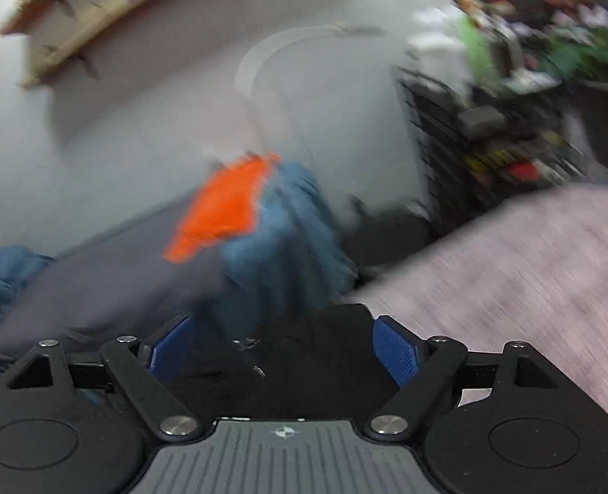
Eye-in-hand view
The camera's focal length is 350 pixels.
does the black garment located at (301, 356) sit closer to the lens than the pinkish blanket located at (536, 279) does nope
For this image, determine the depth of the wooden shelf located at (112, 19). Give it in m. 0.934 meters
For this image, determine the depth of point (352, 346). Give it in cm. 37.5 centimeters
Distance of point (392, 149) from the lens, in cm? 124.5 centimeters
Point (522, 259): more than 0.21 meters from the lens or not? yep
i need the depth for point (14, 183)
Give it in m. 1.411 meters
